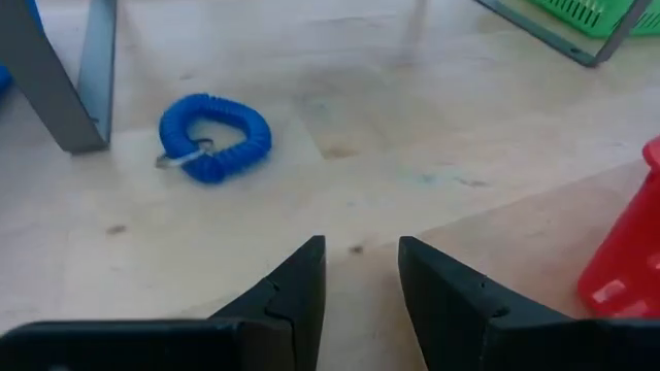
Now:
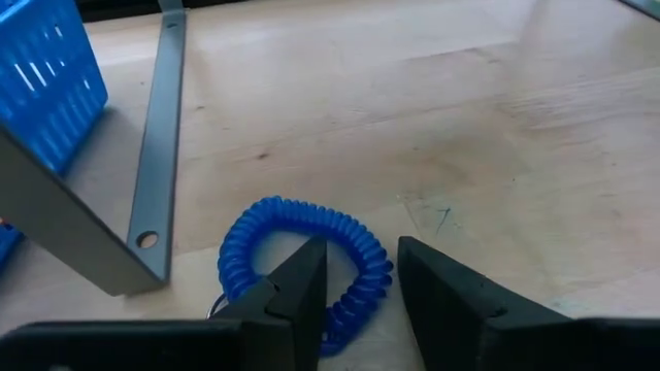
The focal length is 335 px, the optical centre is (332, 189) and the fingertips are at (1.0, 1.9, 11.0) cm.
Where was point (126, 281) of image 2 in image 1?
[77, 137]
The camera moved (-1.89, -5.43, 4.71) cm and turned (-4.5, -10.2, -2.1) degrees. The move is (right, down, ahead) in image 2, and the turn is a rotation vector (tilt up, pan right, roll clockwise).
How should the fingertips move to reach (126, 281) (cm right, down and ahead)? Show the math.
Same point in image 1: (77, 137)
Lens distortion: small
With the camera's turn undone = (77, 137) rotated by (4.5, 10.2, 2.1) degrees = (160, 109)
Disparity in y = 109 - 281 = -172 px
Pixels from centre = 109 - 189 = -80 px
Depth = (focal length × move down - pixels from centre × move ahead) / disparity = (335 × (-5.43) - (-80) × 4.71) / (-172) = (-1819.05 - (-376.8)) / (-172) = -1442.25 / (-172) = 8.4 cm
Right of the camera = (x - centre x) × depth / focal length = (126 - 332) × 8.4 / 335 = -5.2 cm
Down from the camera = (y - centre y) × depth / focal length = (281 - 189) × 8.4 / 335 = 2.3 cm
From the fingertips = (right, down, depth) - fingertips = (-5.2, 2.3, 8.4) - (1.0, 1.9, 11.0) = (-6.2, 0.4, -2.6) cm
Would closing now pinch that exact spot? no
